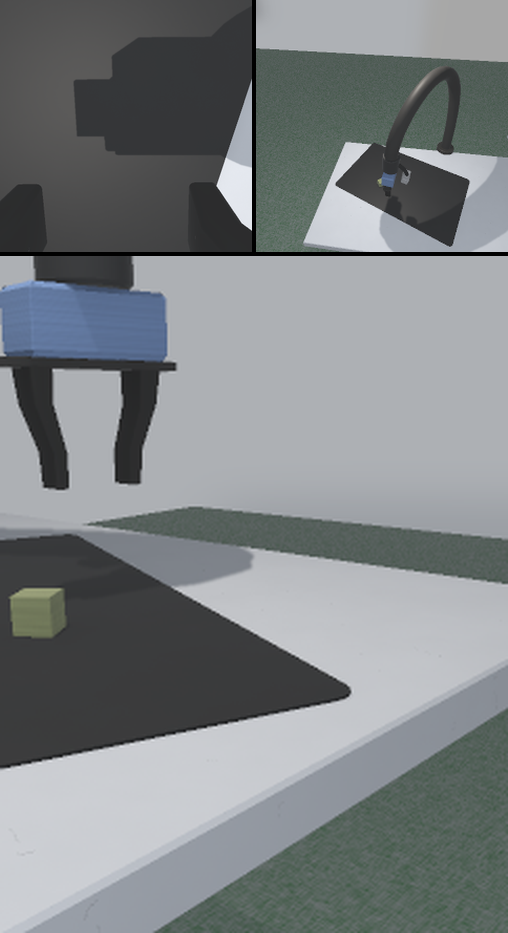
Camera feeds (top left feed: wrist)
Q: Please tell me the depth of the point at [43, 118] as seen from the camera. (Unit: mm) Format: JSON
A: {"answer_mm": 183}
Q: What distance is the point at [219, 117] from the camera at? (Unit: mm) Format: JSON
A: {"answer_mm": 174}
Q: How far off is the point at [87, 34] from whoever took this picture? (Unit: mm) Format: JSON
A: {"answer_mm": 170}
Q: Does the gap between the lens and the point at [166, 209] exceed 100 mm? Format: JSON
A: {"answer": true}
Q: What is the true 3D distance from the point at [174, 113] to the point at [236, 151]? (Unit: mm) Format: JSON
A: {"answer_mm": 41}
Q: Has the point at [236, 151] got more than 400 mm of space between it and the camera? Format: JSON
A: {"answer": false}
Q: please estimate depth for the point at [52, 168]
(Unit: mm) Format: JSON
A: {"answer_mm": 189}
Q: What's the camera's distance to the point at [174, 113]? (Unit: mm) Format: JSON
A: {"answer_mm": 176}
